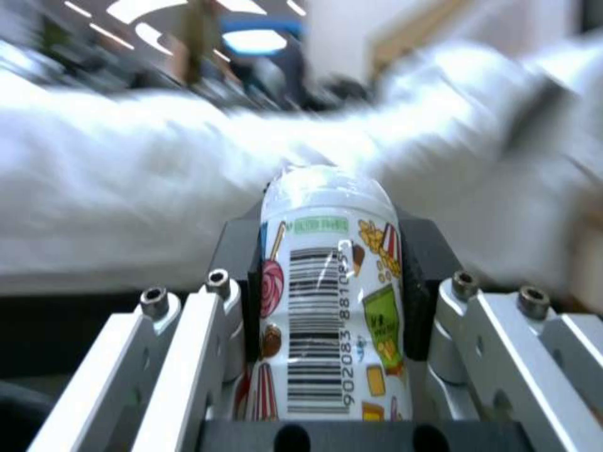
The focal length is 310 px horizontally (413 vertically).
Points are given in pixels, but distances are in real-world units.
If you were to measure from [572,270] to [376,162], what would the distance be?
512mm

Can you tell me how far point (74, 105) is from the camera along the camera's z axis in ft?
1.498

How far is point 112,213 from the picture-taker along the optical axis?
45.5 cm

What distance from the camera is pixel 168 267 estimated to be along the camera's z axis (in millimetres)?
513

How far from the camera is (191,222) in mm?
485

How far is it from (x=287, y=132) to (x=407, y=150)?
0.240m

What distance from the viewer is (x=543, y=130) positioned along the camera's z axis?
2.261ft

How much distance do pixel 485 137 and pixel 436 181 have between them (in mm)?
140

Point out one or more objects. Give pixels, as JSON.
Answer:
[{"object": "printed snack wrapper", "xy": [330, 302]}]

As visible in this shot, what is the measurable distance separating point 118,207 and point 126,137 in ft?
0.259

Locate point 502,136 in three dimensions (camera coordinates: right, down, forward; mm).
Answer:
(434, -137, 667)

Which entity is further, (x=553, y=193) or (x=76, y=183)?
(x=553, y=193)

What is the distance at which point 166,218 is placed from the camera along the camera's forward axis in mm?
477

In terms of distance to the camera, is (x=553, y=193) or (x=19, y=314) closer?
(x=19, y=314)

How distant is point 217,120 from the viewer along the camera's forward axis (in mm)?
493

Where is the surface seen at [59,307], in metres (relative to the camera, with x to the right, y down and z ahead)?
(-0.392, 0.106, 0.494)

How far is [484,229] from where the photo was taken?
66.3cm
